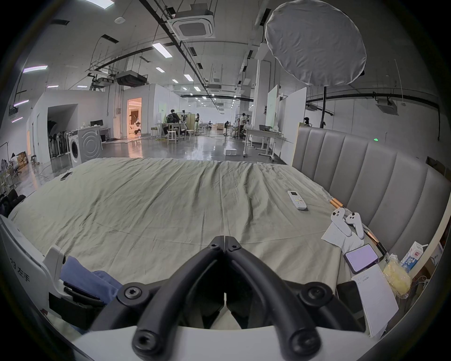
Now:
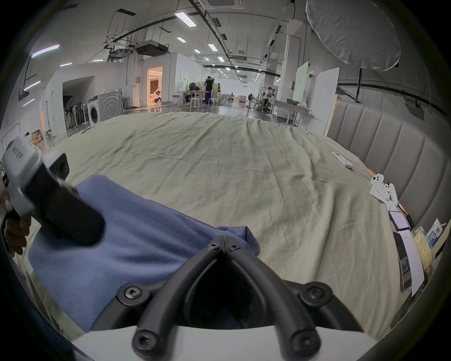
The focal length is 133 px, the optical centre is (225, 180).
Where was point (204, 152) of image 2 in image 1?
[147, 224]
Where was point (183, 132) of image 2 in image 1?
[138, 195]
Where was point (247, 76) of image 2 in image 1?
[223, 103]
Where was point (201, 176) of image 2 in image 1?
[139, 252]
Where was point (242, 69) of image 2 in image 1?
[218, 97]
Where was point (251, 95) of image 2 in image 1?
[227, 123]
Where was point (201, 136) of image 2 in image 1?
[151, 201]
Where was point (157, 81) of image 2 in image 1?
[138, 111]
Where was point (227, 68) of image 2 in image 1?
[204, 97]
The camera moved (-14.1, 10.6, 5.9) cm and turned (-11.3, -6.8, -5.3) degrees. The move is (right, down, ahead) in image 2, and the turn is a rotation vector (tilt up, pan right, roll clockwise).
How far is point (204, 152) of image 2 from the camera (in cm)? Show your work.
Same point in image 1: (147, 224)
Lens distortion: too large to triangulate
Depth by eye ≈ 31.6 cm
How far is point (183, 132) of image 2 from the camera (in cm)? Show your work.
Same point in image 1: (138, 195)
Lens distortion: too large to triangulate
Depth by eye ≈ 43.8 cm
